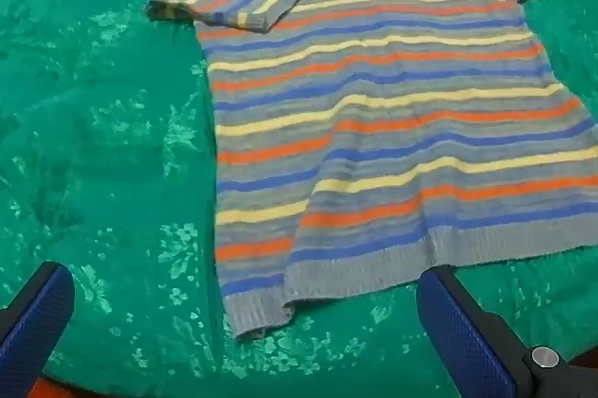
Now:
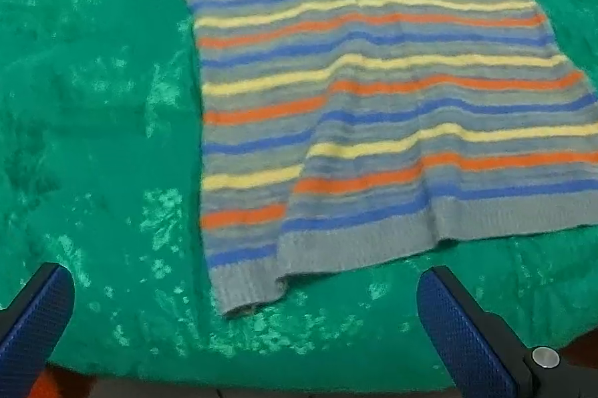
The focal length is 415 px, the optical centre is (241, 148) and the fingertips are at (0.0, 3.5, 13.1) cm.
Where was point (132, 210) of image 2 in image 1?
[151, 243]
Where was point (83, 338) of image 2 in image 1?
[103, 361]
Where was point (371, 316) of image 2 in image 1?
[374, 339]
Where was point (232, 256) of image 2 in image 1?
[244, 285]
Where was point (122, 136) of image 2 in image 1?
[141, 175]
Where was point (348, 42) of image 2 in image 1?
[352, 82]
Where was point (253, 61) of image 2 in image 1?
[263, 103]
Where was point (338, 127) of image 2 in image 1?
[342, 164]
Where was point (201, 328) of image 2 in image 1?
[215, 351]
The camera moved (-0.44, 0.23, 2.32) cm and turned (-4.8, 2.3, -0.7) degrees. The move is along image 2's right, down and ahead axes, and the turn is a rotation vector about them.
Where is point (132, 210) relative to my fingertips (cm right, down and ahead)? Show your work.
In image 1: (151, 243)
Lens distortion: small
With the camera's turn undone = (151, 243) rotated by (4.8, -2.3, 0.7) degrees = (134, 207)
Parallax in y = 207 - 210 = -3 px, too small to triangulate
Depth by eye ~ 28.4 cm
Right of the camera ~ -7.7 cm
Down from the camera ~ 4.4 cm
From the fingertips = (right, down, depth) - fingertips = (-7.7, 4.4, 28.4) - (0.0, 3.5, 13.1) = (-7.7, 0.9, 15.3) cm
Between the fingers? no
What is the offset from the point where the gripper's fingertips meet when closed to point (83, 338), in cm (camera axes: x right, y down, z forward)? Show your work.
In image 1: (103, 361)
Lens distortion: too large to triangulate
Depth by eye ~ 24.3 cm
Right of the camera ~ -10.6 cm
Down from the camera ~ 12.8 cm
From the fingertips = (right, down, depth) - fingertips = (-10.6, 12.8, 24.3) - (0.0, 3.5, 13.1) = (-10.6, 9.3, 11.2) cm
Between the fingers? no
